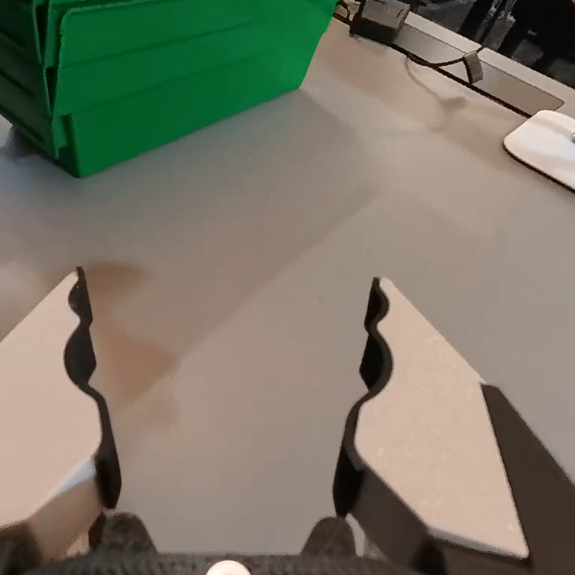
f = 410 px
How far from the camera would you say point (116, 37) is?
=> Roughly 215 mm.
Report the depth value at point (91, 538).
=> Roughly 67 mm.
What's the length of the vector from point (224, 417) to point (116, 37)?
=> Roughly 207 mm.
